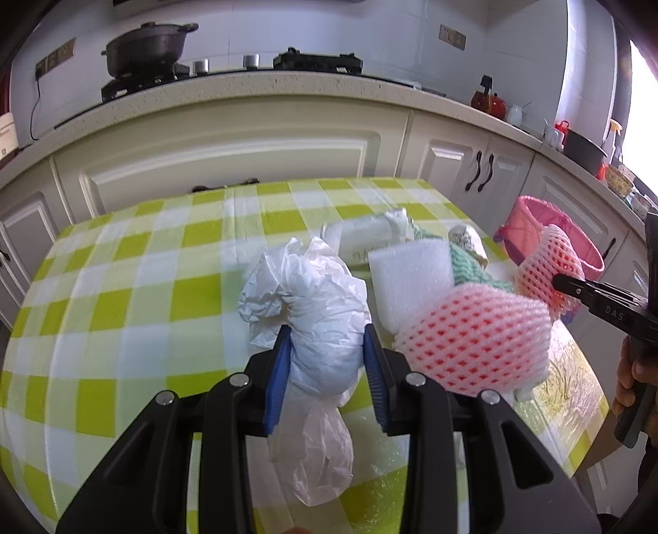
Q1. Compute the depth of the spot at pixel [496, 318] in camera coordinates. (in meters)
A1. 0.131 m

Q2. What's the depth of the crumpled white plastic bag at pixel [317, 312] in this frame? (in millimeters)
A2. 118 mm

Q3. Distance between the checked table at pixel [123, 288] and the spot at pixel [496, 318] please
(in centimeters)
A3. 35.8 cm

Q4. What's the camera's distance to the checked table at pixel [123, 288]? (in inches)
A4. 9.0 in

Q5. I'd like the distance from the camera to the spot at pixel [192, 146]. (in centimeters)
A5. 35.8 cm

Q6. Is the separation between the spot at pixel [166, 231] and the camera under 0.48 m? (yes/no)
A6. yes

